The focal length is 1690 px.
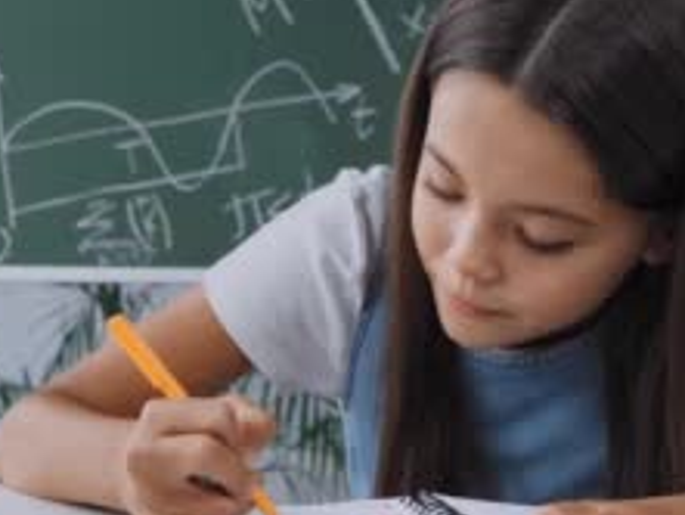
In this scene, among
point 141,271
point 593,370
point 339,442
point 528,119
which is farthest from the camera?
point 339,442

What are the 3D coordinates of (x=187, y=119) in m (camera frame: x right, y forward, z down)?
(-0.20, 2.16, -0.18)

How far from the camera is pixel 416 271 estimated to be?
1360 millimetres

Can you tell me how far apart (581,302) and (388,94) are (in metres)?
0.88

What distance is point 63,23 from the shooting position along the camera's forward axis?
219 cm

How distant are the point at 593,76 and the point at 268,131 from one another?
98 centimetres

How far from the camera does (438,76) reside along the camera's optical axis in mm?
1299

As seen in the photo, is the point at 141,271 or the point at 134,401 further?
the point at 141,271

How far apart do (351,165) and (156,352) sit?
722 mm

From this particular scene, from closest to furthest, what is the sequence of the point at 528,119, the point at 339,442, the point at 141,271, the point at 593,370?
the point at 528,119 → the point at 593,370 → the point at 141,271 → the point at 339,442

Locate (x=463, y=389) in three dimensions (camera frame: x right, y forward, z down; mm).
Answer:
(102, 1452, 112)

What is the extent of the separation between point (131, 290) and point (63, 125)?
1.78 feet

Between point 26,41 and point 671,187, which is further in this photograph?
point 26,41

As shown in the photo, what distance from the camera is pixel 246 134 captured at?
2.14m

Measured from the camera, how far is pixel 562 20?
4.00 feet

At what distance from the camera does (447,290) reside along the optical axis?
1214mm

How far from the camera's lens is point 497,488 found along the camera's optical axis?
1454 mm

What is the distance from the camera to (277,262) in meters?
1.48

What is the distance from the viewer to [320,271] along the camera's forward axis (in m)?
1.49

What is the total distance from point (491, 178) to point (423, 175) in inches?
3.3

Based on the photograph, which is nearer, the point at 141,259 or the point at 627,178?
the point at 627,178

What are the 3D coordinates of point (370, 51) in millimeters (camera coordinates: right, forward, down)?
(34, 2116, -255)

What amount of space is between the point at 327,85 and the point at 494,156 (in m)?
0.97
